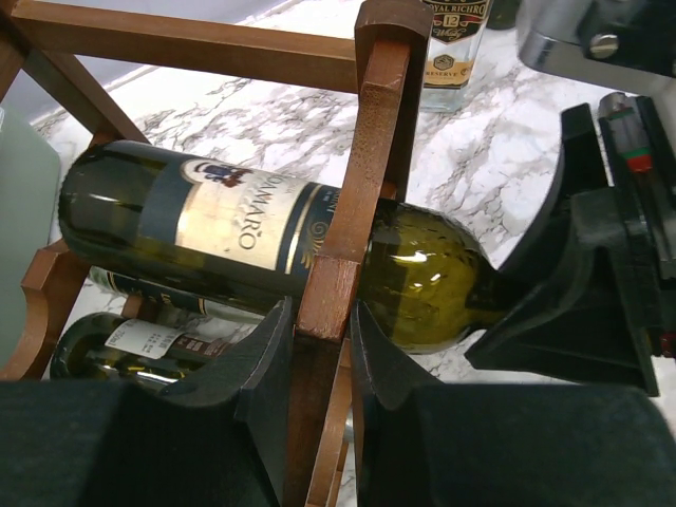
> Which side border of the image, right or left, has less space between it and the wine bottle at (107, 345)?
left
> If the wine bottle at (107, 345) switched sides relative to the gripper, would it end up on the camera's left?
no
